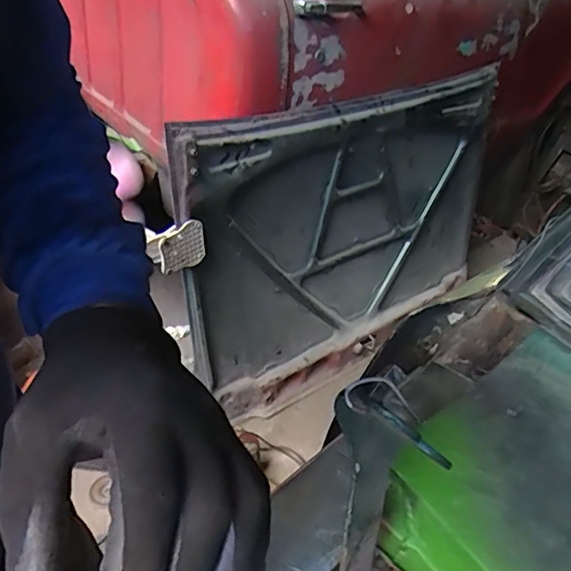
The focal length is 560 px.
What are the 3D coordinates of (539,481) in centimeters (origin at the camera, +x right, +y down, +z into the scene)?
(13.9, 10.7, 30.4)

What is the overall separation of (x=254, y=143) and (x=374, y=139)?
1.316 ft

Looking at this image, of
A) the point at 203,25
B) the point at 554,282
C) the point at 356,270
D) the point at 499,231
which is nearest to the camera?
the point at 554,282

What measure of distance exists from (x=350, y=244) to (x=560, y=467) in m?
1.396

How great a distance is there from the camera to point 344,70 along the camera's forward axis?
135.4 cm

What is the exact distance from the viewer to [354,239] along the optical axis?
1.697 m

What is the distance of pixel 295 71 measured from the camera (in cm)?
131.4

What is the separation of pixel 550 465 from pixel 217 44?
1168mm

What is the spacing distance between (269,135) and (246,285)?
1.347 ft

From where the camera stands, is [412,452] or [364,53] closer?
[412,452]

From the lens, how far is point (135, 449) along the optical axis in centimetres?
21.4

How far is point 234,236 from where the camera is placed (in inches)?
56.20

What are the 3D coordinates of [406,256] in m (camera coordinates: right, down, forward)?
(0.415, -0.099, 1.919)

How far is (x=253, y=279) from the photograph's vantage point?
152.0cm

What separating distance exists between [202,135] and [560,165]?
176.0 cm

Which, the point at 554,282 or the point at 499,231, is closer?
the point at 554,282

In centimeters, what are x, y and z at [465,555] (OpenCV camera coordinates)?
(8.7, 13.1, 27.0)

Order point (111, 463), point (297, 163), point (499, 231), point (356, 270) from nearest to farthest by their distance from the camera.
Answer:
1. point (111, 463)
2. point (297, 163)
3. point (356, 270)
4. point (499, 231)

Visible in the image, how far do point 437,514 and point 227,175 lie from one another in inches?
43.59

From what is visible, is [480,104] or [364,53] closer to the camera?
[364,53]

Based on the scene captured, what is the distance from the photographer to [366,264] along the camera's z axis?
180.6 centimetres

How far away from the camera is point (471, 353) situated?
431 millimetres

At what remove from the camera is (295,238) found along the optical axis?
1.551 metres
